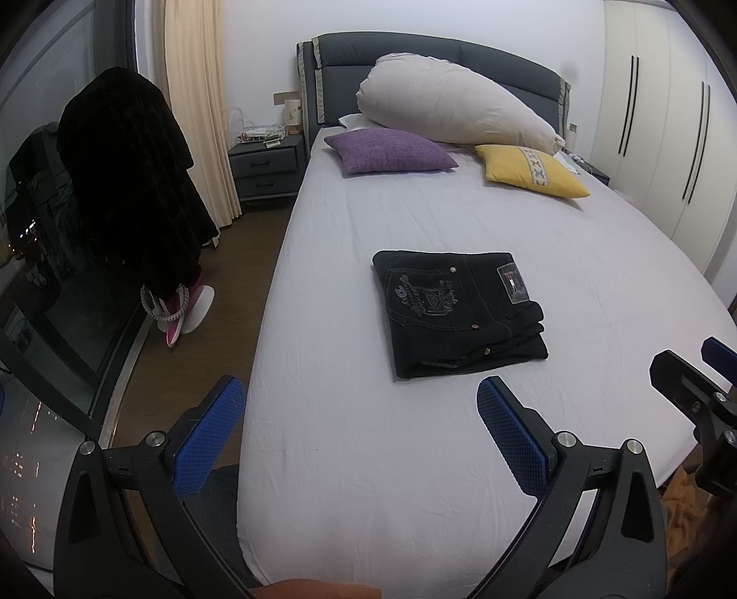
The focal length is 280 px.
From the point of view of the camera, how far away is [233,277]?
54.35 inches

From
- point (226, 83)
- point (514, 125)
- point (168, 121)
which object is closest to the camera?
point (168, 121)

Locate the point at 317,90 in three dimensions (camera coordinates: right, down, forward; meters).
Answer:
(-0.325, -1.387, 1.489)

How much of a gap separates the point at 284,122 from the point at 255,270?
115.0cm

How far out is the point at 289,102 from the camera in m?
1.579

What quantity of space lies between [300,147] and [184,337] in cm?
127.2

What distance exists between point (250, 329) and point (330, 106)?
1507mm

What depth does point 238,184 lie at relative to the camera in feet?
5.244

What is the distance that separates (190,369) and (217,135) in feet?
4.506

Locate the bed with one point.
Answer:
(507, 221)

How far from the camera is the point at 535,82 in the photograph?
1.390 meters

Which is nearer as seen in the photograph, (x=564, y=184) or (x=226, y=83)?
(x=564, y=184)

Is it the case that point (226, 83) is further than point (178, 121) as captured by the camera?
Yes

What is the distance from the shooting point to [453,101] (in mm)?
988

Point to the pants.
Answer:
[461, 314]

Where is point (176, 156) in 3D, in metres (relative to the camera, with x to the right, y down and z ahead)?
(-0.692, -0.527, 0.774)

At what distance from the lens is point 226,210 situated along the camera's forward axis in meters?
1.635

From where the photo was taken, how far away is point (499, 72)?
4.471 ft

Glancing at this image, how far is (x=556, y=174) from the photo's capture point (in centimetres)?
76.0
